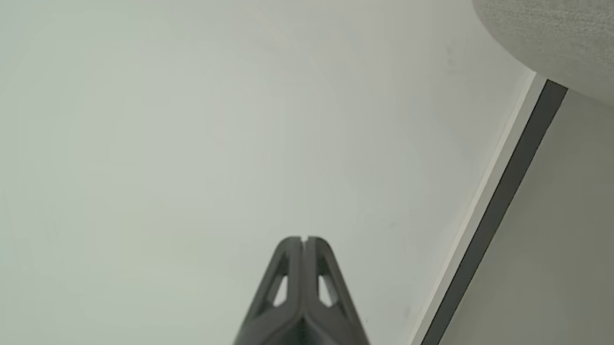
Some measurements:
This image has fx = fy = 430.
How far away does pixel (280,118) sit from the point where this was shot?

about 655 millimetres

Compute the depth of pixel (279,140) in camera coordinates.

about 667 millimetres

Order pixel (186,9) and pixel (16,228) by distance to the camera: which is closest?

pixel (186,9)

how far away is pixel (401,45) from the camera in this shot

about 634 millimetres

